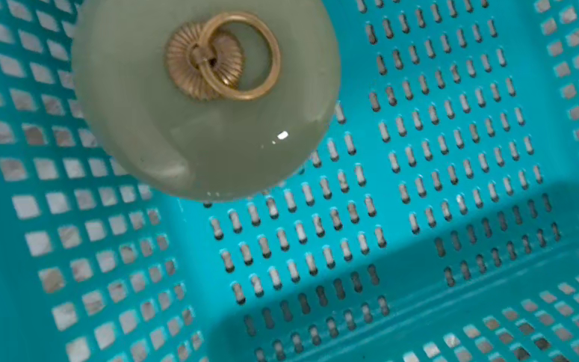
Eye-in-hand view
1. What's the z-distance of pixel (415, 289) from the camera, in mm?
243
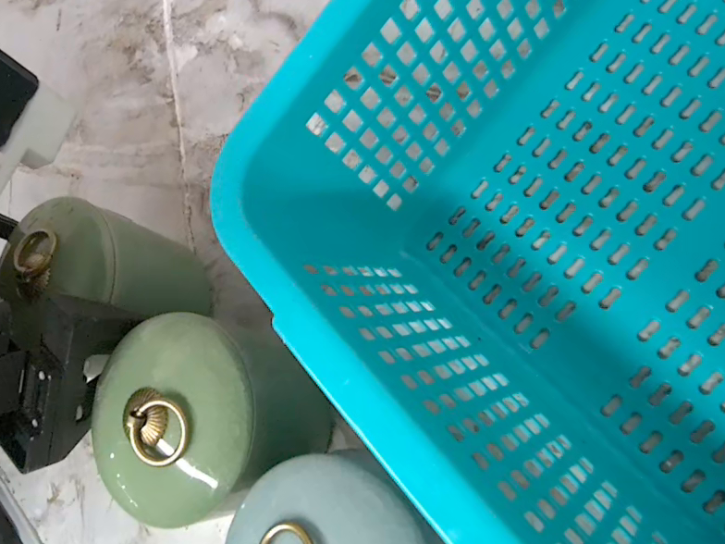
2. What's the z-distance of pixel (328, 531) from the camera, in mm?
204
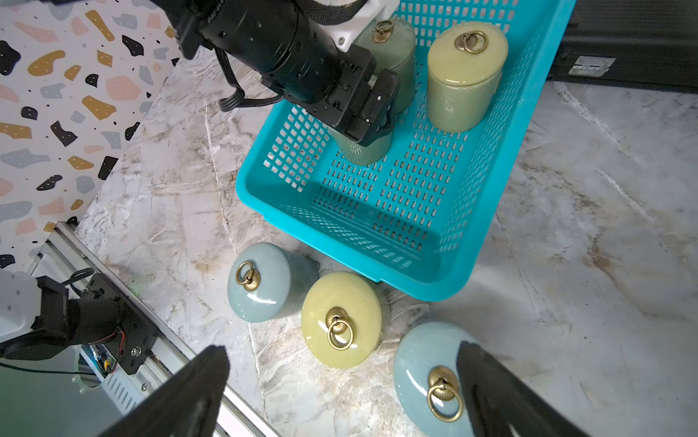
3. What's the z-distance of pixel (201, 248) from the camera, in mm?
413
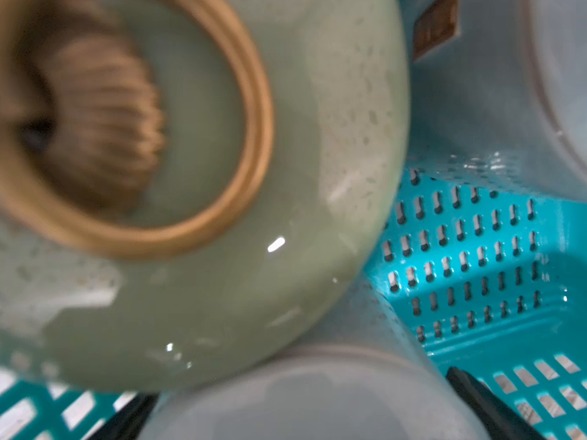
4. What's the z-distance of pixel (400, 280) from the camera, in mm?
131
